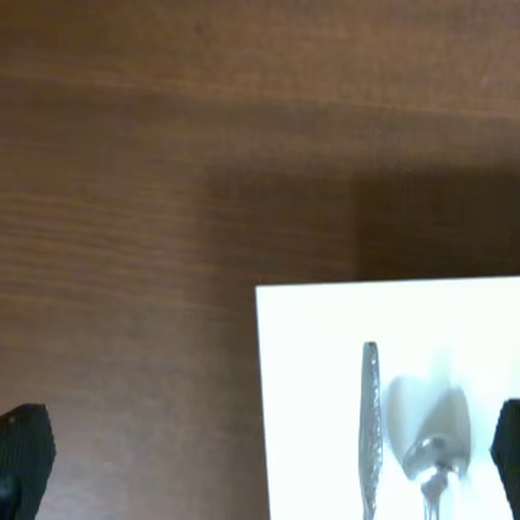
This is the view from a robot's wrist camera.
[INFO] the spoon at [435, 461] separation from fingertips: 15 centimetres
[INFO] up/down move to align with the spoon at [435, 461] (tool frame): 10 centimetres down
